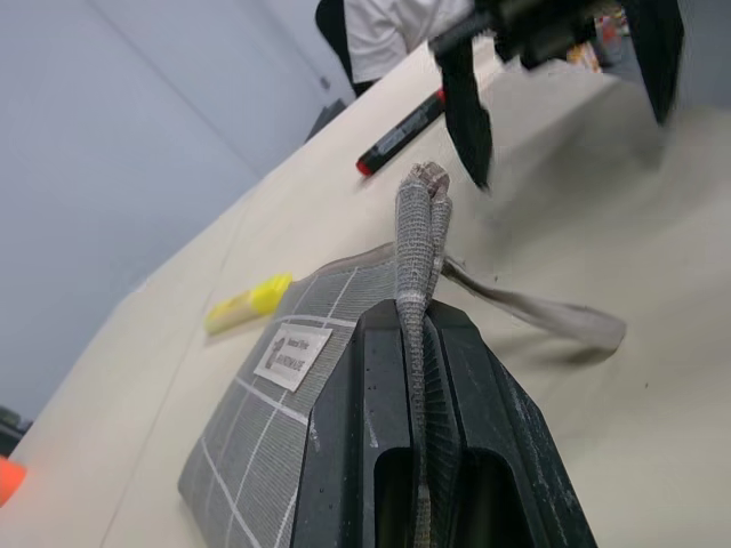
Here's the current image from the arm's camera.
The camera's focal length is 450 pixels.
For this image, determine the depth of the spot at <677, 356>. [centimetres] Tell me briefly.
Around 12.3 centimeters.

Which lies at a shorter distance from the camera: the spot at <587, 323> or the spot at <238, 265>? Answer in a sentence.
The nearer one is the spot at <587, 323>.

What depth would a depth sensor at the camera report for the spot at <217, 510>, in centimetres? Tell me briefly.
Estimated at 18.0 centimeters.

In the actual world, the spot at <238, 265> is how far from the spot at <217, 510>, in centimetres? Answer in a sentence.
It comes to 34.4 centimeters.

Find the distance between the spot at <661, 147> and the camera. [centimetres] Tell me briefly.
18.4 centimeters, roughly.

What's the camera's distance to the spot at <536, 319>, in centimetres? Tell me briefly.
Somewhere near 15.8 centimeters.

